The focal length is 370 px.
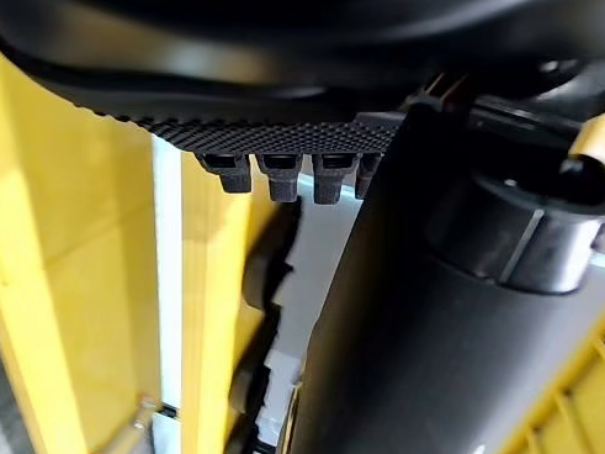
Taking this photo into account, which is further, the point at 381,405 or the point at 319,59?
the point at 381,405

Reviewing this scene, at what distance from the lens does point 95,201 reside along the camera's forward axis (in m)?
0.80

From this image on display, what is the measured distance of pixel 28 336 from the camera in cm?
73.3

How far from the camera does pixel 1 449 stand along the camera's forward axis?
974 mm

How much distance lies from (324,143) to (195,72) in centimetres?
4.5

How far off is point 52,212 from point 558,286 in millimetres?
824

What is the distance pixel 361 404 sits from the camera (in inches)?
2.80

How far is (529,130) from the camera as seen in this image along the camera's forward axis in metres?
0.05

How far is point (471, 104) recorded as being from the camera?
0.172ft

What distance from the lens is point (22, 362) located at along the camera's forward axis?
741 millimetres

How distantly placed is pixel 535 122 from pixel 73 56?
65 mm

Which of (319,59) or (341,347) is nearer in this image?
(319,59)

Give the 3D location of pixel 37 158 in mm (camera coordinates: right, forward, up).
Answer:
(-451, 649, 117)

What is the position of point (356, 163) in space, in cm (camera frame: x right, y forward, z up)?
(1.9, 13.0, 2.2)

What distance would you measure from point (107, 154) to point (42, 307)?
332 mm

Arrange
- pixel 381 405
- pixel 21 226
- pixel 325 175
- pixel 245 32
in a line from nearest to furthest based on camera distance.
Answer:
pixel 245 32
pixel 381 405
pixel 325 175
pixel 21 226

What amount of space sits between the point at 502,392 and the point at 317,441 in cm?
4.3

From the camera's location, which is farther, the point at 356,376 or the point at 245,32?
the point at 356,376

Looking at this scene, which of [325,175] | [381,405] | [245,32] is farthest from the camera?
[325,175]

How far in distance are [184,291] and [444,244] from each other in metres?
0.53

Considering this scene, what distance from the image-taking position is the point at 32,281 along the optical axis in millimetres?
707

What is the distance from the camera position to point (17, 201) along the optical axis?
634mm

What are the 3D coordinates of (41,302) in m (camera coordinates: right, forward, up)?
(-0.507, 0.740, -0.147)
